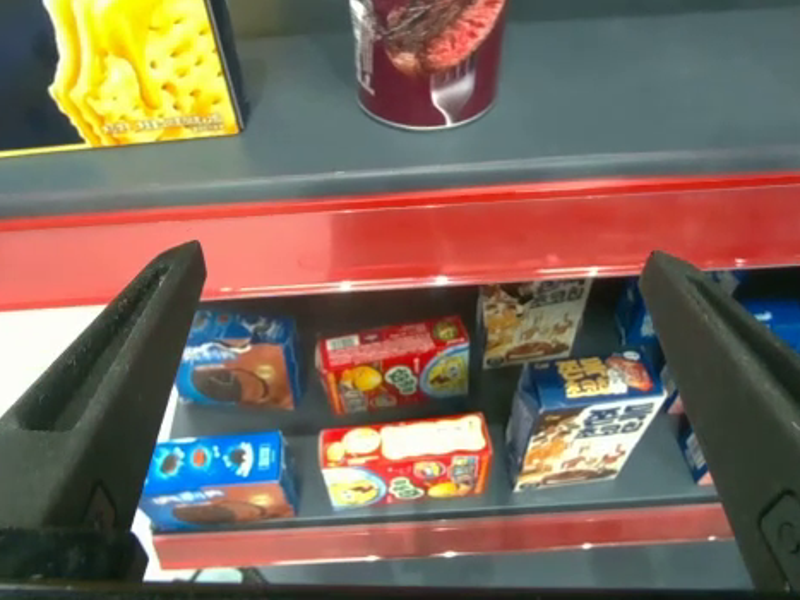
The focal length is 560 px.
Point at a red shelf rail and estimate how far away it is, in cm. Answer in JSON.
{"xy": [574, 228], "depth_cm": 22.9}
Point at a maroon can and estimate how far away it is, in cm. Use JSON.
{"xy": [425, 24], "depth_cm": 21.3}
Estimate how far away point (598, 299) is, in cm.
65.1
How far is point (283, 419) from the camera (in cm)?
60.1
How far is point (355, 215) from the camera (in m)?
0.225
